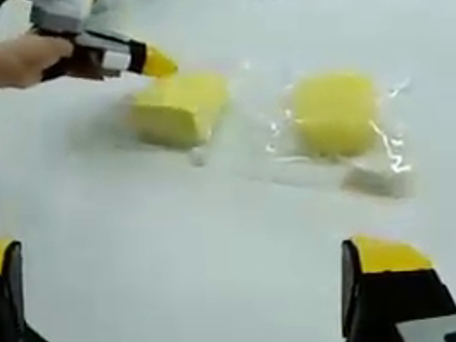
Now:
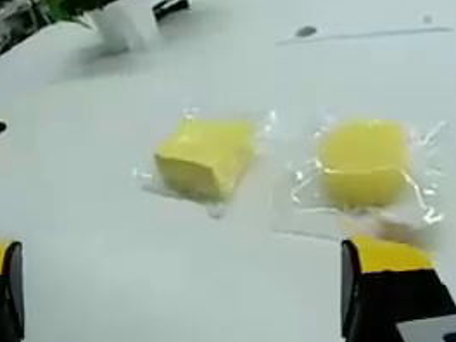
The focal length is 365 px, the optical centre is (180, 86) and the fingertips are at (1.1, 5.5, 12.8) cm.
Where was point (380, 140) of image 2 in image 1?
[352, 93]
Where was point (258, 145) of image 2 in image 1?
[233, 97]
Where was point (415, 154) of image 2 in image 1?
[384, 106]
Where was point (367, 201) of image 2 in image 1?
[337, 150]
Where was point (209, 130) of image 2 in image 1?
[186, 83]
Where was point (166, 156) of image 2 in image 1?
[145, 108]
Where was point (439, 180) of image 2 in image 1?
[408, 130]
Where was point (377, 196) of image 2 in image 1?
[347, 145]
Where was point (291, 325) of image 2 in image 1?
[270, 271]
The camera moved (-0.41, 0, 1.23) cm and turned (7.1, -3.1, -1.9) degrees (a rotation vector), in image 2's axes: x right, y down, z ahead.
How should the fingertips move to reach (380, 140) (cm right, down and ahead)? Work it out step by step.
Match in image 1: (352, 93)
Lens distortion: too large to triangulate
Depth by eye ≈ 26.2 cm
Right of the camera ≈ 16.3 cm
Down from the camera ≈ 4.5 cm
Offset = (right, down, depth) - fingertips = (16.3, 4.5, 26.2) - (1.1, 5.5, 12.8) = (15.2, -1.0, 13.4) cm
Between the fingers? no
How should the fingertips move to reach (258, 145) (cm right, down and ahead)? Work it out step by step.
Match in image 1: (233, 97)
Lens distortion: small
With the camera's turn undone = (233, 97) rotated by (-7.1, 3.1, 1.9) degrees = (253, 145)
Parallax in x = 253 - 258 = -5 px, too small to triangulate
Depth by eye ≈ 38.7 cm
Right of the camera ≈ 8.4 cm
Down from the camera ≈ 6.5 cm
Offset = (right, down, depth) - fingertips = (8.4, 6.5, 38.7) - (1.1, 5.5, 12.8) = (7.3, 1.0, 25.9) cm
Between the fingers? no
